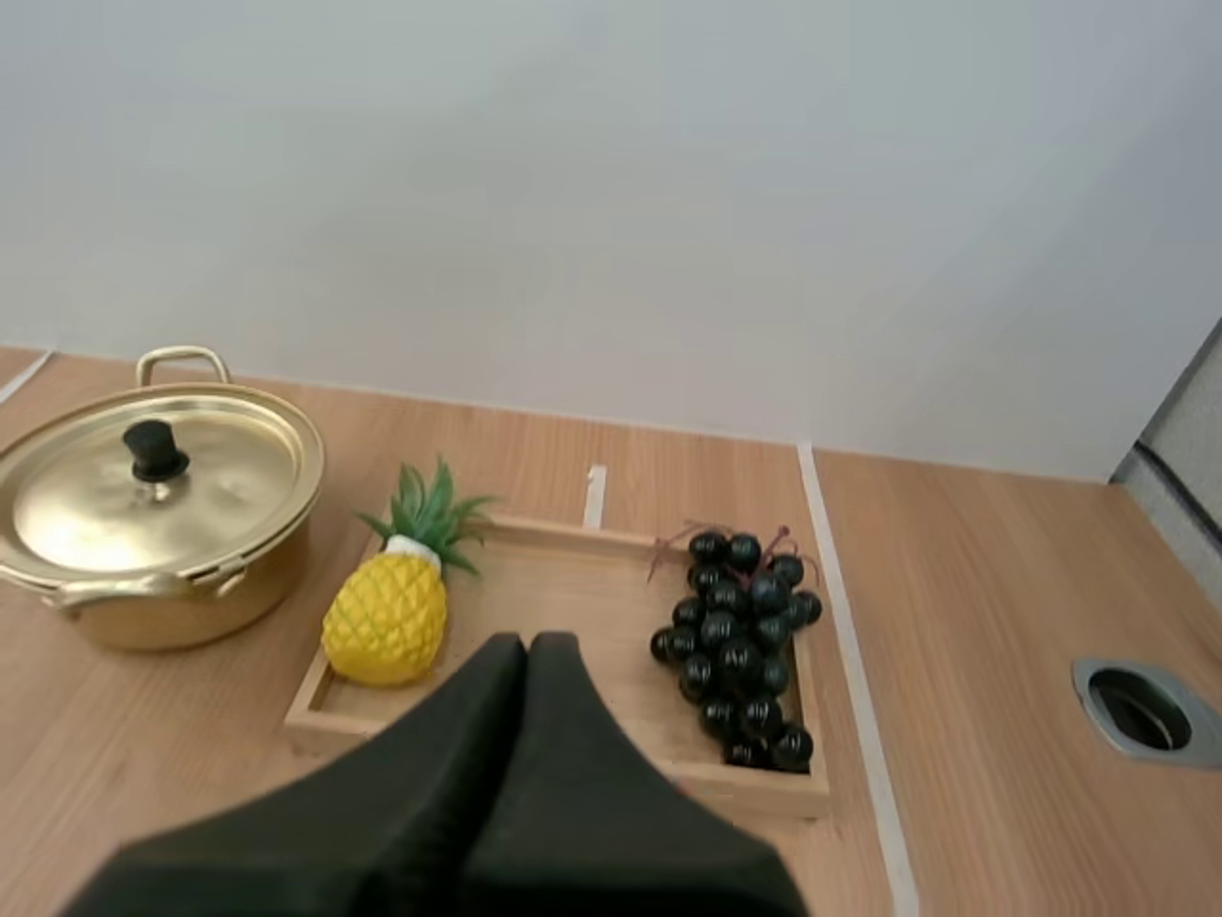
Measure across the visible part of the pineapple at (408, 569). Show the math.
True span ~ 12.4 cm
Opposite edges: (370, 683), (445, 464)
Apparent span = sqrt((445 - 370)**2 + (683 - 464)**2) = 231 px
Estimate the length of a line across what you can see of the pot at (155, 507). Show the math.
True span ~ 16.1 cm
Opposite edges: (41, 594), (305, 416)
Apparent span = sqrt((305 - 41)**2 + (594 - 416)**2) = 318 px
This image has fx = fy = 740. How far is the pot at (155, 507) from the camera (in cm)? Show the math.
Distance from the camera = focal length * true span / apparent span = 740 * 16.1 / 318 = 37.5 cm
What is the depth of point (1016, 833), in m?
0.368
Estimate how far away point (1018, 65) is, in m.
0.422
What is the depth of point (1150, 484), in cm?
58.8
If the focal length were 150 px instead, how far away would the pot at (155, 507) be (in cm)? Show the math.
Distance from the camera = focal length * true span / apparent span = 150 * 16.1 / 318 = 7.6 cm
